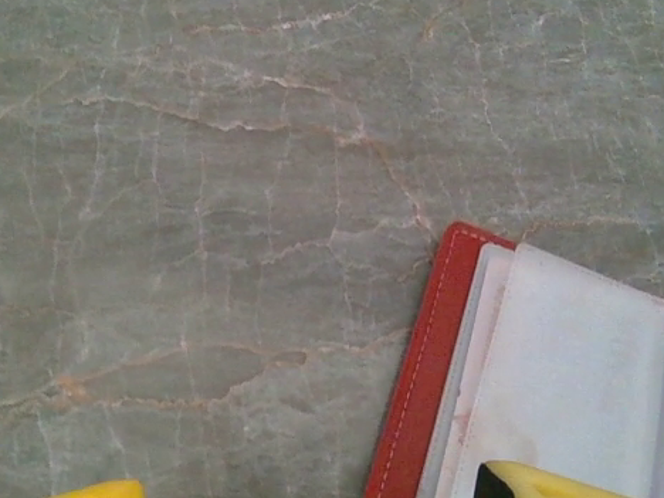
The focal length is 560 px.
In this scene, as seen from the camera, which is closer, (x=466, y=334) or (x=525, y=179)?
(x=466, y=334)

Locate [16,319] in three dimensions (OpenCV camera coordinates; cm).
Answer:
(-9.5, 2.1, 16.2)

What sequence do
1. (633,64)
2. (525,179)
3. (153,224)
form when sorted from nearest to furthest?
(153,224)
(525,179)
(633,64)

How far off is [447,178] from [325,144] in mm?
44

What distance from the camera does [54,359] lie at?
15.9cm

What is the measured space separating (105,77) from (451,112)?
0.408 feet

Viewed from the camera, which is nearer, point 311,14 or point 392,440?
point 392,440

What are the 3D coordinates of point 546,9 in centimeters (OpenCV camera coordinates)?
(8.5, -9.4, 23.0)

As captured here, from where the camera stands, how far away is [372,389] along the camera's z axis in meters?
0.166

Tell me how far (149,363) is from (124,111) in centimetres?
9.0

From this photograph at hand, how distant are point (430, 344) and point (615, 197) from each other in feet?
0.292

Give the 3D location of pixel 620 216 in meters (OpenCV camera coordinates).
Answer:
(0.099, -0.011, 0.198)

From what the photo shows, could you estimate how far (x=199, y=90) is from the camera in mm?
200

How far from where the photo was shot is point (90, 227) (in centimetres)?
17.6

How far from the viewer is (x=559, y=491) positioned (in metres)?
0.079

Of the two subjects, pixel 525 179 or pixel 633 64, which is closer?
pixel 525 179

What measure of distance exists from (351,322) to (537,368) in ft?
0.184

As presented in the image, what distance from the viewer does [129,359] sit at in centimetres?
16.1

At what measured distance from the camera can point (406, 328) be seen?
17.4 cm

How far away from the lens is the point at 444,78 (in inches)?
8.36

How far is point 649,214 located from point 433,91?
87 mm

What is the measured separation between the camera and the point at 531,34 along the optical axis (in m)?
0.225

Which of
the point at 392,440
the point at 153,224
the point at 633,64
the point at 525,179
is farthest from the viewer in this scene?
the point at 633,64
